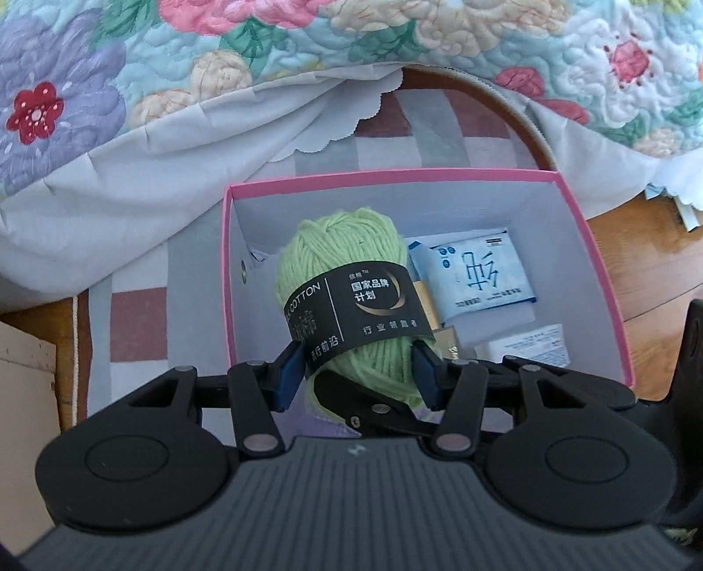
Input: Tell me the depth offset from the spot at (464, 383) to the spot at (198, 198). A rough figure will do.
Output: ~186 mm.
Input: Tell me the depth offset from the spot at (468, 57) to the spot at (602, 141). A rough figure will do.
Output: ~33 mm.
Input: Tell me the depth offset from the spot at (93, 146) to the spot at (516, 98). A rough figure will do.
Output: ~62 mm.
